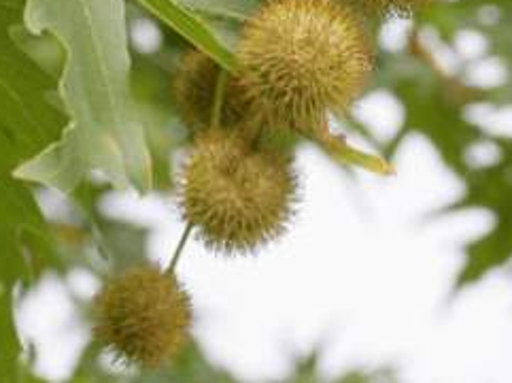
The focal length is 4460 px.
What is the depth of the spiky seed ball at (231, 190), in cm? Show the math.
Edge pixels: (233, 132), (233, 253)
True size ≈ 2.1 cm
Apparent size = 253 - 132 = 121 px
Distance from the camera = focal length * true size / apparent size = 4460 * 2.1 / 121 = 77.4 cm
